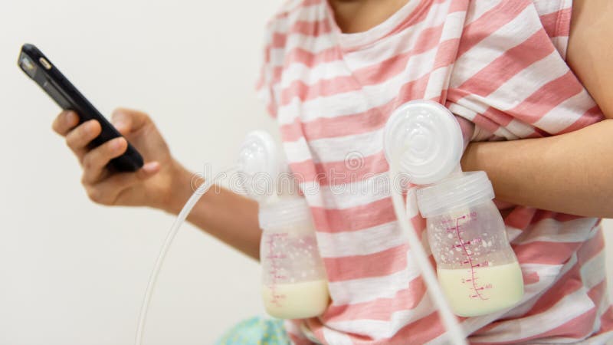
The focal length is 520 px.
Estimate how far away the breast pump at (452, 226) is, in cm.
41.1
